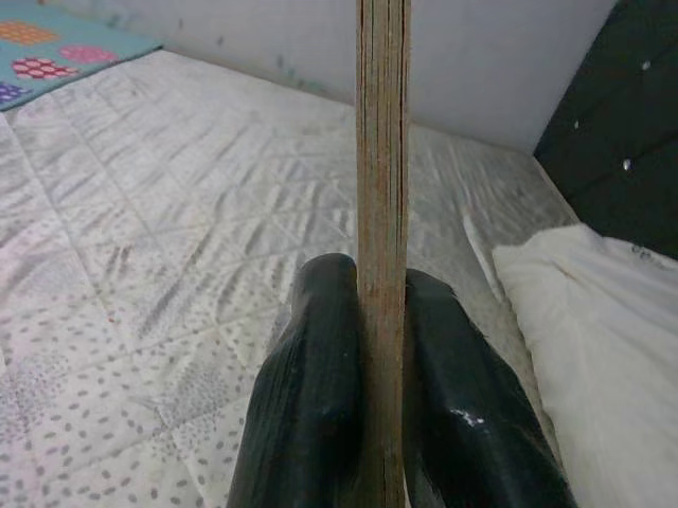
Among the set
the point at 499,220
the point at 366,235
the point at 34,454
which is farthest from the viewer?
the point at 499,220

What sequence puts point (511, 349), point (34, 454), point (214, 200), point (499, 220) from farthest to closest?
point (499, 220) → point (214, 200) → point (511, 349) → point (34, 454)

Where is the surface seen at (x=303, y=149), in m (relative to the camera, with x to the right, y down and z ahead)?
(-0.091, -0.241, 0.991)

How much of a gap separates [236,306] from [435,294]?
1.665ft

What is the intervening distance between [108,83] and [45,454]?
91.9 centimetres

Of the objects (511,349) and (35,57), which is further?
(35,57)

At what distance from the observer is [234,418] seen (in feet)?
1.43

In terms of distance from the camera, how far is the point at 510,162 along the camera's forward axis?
1276 mm

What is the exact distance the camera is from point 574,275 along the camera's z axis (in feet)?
1.97

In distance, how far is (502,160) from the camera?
127.9cm

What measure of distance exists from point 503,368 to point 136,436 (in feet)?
1.40

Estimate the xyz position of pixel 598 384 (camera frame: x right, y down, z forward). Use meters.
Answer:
(0.274, 0.140, 0.460)

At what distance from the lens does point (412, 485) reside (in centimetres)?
6.7

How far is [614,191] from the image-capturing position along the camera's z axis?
97.3 cm

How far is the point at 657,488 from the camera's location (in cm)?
36.9

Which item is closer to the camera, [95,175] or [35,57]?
[95,175]

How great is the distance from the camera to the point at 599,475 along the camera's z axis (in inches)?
15.93

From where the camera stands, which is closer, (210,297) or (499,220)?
(210,297)

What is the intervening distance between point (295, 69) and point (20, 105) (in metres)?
0.75

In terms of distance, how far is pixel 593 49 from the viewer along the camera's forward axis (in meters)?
1.19

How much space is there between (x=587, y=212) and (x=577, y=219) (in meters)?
0.03

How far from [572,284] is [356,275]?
0.59 meters

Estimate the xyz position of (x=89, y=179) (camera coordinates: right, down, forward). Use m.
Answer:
(-0.410, -0.122, 0.693)
